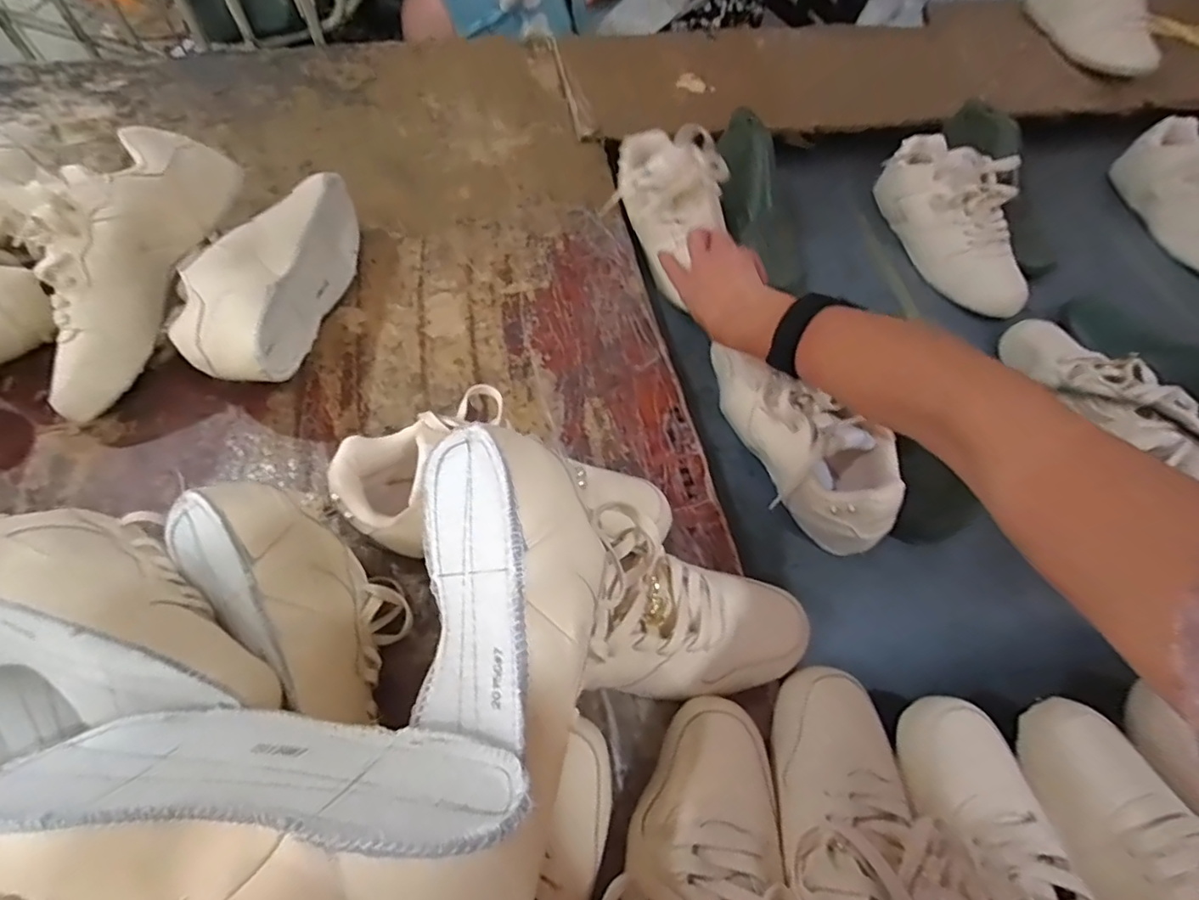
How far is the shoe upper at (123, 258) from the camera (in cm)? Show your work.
Opposite edges: (200, 142), (56, 412)
Real span: about 24.6 cm
Span in the image = sqrt((200 - 56)^2 + (412 - 142)^2) = 306 px
Focal length: about 570 px
Depth = focal length * real span / span in the image = 570 * 24.6 / 306 = 45.8 cm
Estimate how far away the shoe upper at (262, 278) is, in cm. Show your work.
Opposite edges: (169, 341), (355, 210)
Real span: about 20.8 cm
Span in the image = sqrt((355 - 169)^2 + (341 - 210)^2) = 228 px
Depth = focal length * real span / span in the image = 570 * 20.8 / 228 = 52.0 cm
